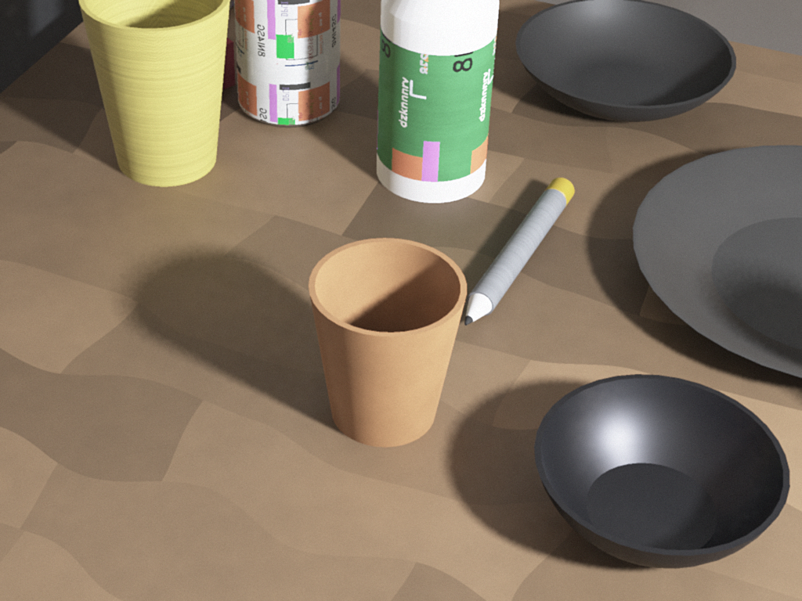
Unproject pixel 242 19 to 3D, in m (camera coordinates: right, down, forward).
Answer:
(-0.097, -0.173, 0.938)

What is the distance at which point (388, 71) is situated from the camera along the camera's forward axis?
879 millimetres

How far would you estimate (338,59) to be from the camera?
38.21 inches

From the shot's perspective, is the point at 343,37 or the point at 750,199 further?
the point at 343,37

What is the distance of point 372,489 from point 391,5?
0.284m

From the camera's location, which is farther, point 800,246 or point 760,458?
point 800,246

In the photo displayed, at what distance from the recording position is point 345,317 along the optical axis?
30.01 inches

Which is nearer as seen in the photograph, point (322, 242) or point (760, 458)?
point (760, 458)

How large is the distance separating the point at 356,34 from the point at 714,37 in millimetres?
247

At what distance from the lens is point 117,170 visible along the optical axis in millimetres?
932

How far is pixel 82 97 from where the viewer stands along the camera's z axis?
99.7 centimetres

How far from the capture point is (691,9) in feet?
8.895

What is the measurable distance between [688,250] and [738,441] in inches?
6.79

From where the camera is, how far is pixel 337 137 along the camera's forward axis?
97.0cm

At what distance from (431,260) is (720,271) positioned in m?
0.206

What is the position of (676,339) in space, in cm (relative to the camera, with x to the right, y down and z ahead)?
(14.9, 2.1, 82.6)

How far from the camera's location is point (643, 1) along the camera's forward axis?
1057mm
